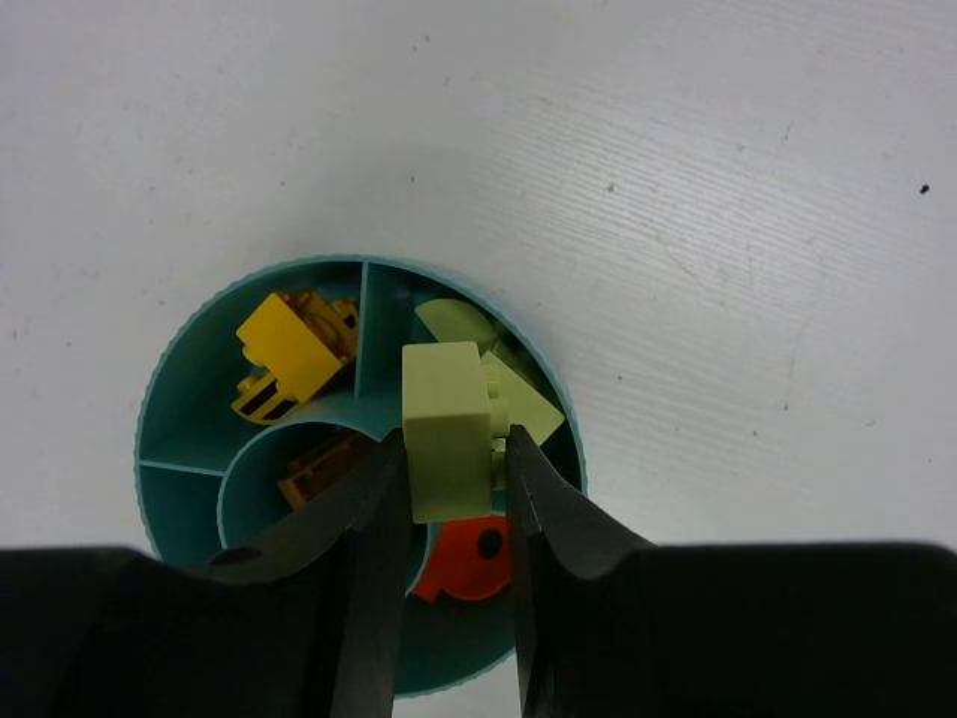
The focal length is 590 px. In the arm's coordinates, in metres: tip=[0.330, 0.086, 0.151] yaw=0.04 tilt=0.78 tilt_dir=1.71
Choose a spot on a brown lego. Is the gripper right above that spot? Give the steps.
Brown lego: at (316, 468)
Going straight down, the gripper lands at: (460, 439)
Error right in the picture ≈ -0.051 m
Error up in the picture ≈ -0.017 m
Picture right, in the arm's axes = (cos(yaw), sin(yaw)) = (cos(0.04), sin(0.04)) = (0.999, 0.040)
Picture up, in the arm's axes = (-sin(yaw), cos(yaw)) = (-0.040, 0.999)
Move = error right × picture right + error up × picture up = -0.051 × (0.999, 0.040) + (-0.017) × (-0.040, 0.999) = (-0.050, -0.019) m
Target = tip + move = (0.330, 0.086) + (-0.050, -0.019) = (0.280, 0.067) m
Length of the move = √((-0.050)² + (-0.019)²) = 0.053 m
Lined up (within 0.02 m)? 0.053 ≥ 0.02, so no
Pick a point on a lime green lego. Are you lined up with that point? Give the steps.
Lime green lego: at (446, 427)
Going straight down, the gripper lands at: (460, 439)
Error right in the picture ≈ -0.001 m
Error up in the picture ≈ 0.006 m
Picture right, in the arm's axes = (cos(yaw), sin(yaw)) = (cos(0.04), sin(0.04)) = (0.999, 0.040)
Picture up, in the arm's axes = (-sin(yaw), cos(yaw)) = (-0.040, 0.999)
Move = error right × picture right + error up × picture up = -0.001 × (0.999, 0.040) + 0.006 × (-0.040, 0.999) = (-0.001, 0.006) m
Target = tip + move = (0.330, 0.086) + (-0.001, 0.006) = (0.329, 0.092) m
Length of the move = √((-0.001)² + 0.006²) = 0.006 m
Lined up (within 0.02 m)? 0.006 < 0.02, so yes
